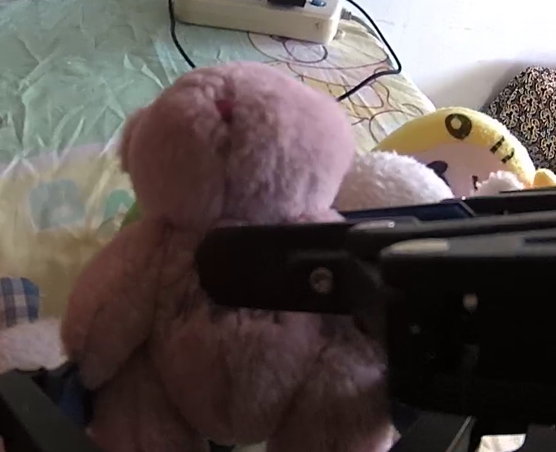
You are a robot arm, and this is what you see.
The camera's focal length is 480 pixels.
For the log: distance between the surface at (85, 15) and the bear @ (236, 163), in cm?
About 43.8 cm.

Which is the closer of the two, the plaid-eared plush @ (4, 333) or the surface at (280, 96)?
The surface at (280, 96).

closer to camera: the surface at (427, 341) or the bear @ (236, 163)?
The surface at (427, 341).

